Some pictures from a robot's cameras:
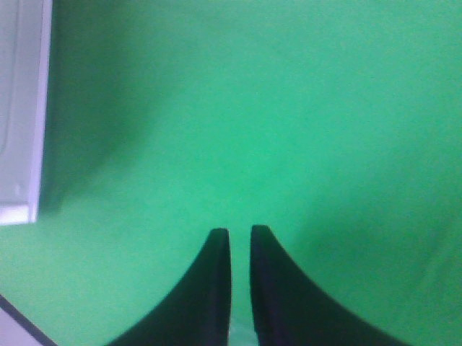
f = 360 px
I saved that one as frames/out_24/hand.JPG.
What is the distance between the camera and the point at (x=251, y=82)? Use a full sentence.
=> By my estimate, the point at (x=251, y=82) is 22.2 cm from the camera.
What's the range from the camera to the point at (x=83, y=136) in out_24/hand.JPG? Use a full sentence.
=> The range from the camera to the point at (x=83, y=136) in out_24/hand.JPG is 24.6 cm.
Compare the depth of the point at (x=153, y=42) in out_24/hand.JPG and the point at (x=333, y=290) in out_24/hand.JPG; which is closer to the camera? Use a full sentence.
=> Of the point at (x=153, y=42) in out_24/hand.JPG and the point at (x=333, y=290) in out_24/hand.JPG, the lower depth value goes to the point at (x=333, y=290) in out_24/hand.JPG.
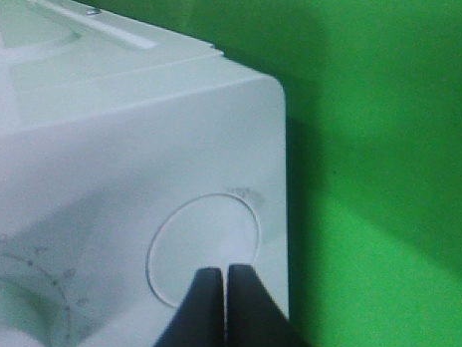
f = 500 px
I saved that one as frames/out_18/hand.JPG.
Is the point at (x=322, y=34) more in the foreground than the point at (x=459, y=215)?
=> No.
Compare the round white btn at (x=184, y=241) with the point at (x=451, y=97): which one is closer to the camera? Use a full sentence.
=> The round white btn at (x=184, y=241) and the point at (x=451, y=97) differ in depth, and the closer of them is the point at (x=451, y=97).
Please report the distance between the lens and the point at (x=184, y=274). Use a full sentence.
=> Relative to the camera, the point at (x=184, y=274) sits at a depth of 13.7 cm.
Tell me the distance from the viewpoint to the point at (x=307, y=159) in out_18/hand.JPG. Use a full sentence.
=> The distance between the camera and the point at (x=307, y=159) in out_18/hand.JPG comes out to 16.1 cm.
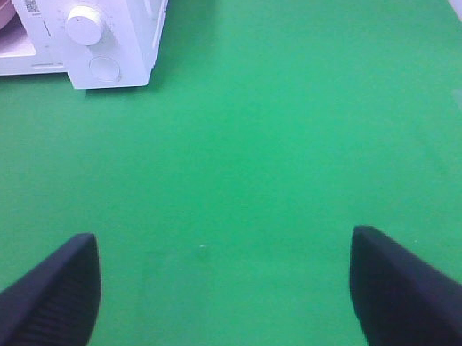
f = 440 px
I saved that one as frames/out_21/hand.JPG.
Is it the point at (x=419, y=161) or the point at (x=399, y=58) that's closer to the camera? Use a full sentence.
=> Between the point at (x=419, y=161) and the point at (x=399, y=58), the one that comes first in depth is the point at (x=419, y=161).
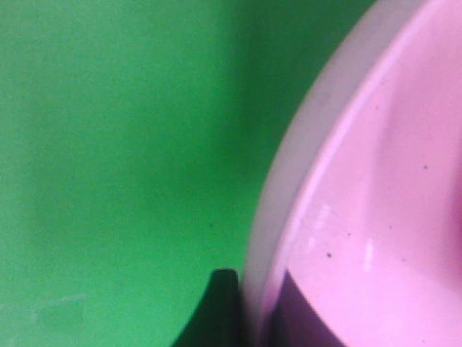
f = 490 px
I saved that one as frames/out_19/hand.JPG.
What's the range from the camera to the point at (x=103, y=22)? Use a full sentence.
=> The distance from the camera to the point at (x=103, y=22) is 14.6 cm.
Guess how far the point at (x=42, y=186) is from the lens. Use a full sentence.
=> The distance between the lens and the point at (x=42, y=186) is 15.5 cm.
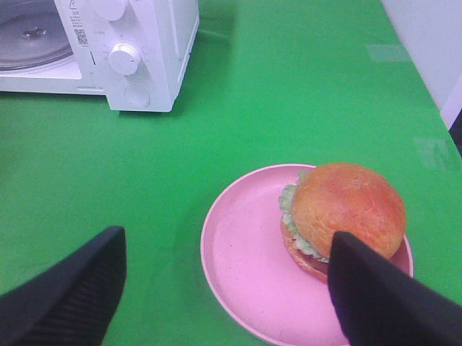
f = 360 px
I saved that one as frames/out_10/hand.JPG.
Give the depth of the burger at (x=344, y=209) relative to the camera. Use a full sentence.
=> Measured from the camera, the burger at (x=344, y=209) is 30.3 cm away.
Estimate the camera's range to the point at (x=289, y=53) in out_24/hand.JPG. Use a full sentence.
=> The point at (x=289, y=53) in out_24/hand.JPG lies at roughly 21.8 cm from the camera.
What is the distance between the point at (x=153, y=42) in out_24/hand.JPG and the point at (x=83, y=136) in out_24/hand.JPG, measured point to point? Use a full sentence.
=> The vector from the point at (x=153, y=42) in out_24/hand.JPG to the point at (x=83, y=136) in out_24/hand.JPG has a length of 7.9 cm.
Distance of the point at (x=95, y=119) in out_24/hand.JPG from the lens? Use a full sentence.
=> The point at (x=95, y=119) in out_24/hand.JPG has a depth from the camera of 24.2 cm.
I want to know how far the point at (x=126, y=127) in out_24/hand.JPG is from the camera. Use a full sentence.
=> The depth of the point at (x=126, y=127) in out_24/hand.JPG is 23.7 cm.
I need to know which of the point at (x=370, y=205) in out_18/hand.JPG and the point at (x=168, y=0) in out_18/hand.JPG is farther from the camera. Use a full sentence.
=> Looking at the point at (x=370, y=205) in out_18/hand.JPG and the point at (x=168, y=0) in out_18/hand.JPG, the one further back is the point at (x=168, y=0) in out_18/hand.JPG.
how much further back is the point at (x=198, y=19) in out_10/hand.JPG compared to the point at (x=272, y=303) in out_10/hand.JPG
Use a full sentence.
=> The extra depth of the point at (x=198, y=19) in out_10/hand.JPG over the point at (x=272, y=303) in out_10/hand.JPG is 38.9 cm.
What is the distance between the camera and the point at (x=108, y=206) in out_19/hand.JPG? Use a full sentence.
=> The point at (x=108, y=206) in out_19/hand.JPG lies at roughly 16.2 cm from the camera.
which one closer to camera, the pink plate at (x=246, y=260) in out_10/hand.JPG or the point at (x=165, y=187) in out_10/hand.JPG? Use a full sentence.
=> Of the pink plate at (x=246, y=260) in out_10/hand.JPG and the point at (x=165, y=187) in out_10/hand.JPG, the lower depth value goes to the pink plate at (x=246, y=260) in out_10/hand.JPG.
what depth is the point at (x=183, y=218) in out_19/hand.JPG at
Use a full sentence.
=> By my estimate, the point at (x=183, y=218) in out_19/hand.JPG is 17.0 cm from the camera.
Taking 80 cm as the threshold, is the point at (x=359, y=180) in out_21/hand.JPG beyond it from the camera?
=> No.
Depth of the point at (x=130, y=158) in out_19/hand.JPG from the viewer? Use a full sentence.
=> The point at (x=130, y=158) in out_19/hand.JPG appears at a camera distance of 15.9 cm.
